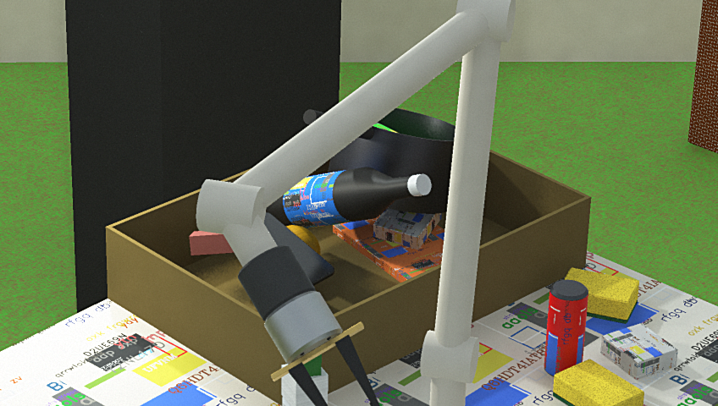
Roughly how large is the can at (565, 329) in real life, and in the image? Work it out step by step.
Physical span ≈ 12.6 cm
Opposite edges: (563, 369), (569, 280)
Span in the image = √((569 - 563)² + (369 - 280)²) = 89 px
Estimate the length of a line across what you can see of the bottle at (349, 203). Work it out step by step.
Physical span ≈ 7.3 cm
Opposite edges: (344, 171), (352, 221)
Span in the image = √((352 - 344)² + (221 - 171)²) = 51 px
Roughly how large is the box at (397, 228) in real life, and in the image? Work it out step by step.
Physical span ≈ 8.7 cm
Opposite edges: (373, 226), (430, 231)
Span in the image = √((430 - 373)² + (231 - 226)²) = 57 px
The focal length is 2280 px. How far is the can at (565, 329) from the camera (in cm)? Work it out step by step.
Depth = focal length × physical span / span in the image = 2280 × 12.6 / 89 = 322.8 cm
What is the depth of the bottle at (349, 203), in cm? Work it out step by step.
Depth = focal length × physical span / span in the image = 2280 × 7.3 / 51 = 326.4 cm
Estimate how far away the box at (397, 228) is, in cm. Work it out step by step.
Depth = focal length × physical span / span in the image = 2280 × 8.7 / 57 = 348.0 cm
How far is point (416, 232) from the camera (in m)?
3.44
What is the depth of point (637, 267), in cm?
518.3
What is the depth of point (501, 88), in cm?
600.8
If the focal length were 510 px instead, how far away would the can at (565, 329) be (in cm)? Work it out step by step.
Depth = focal length × physical span / span in the image = 510 × 12.6 / 89 = 72.2 cm
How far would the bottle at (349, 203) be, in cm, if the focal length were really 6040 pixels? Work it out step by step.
Depth = focal length × physical span / span in the image = 6040 × 7.3 / 51 = 864.5 cm
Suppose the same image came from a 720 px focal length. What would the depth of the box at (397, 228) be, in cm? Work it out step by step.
Depth = focal length × physical span / span in the image = 720 × 8.7 / 57 = 109.9 cm
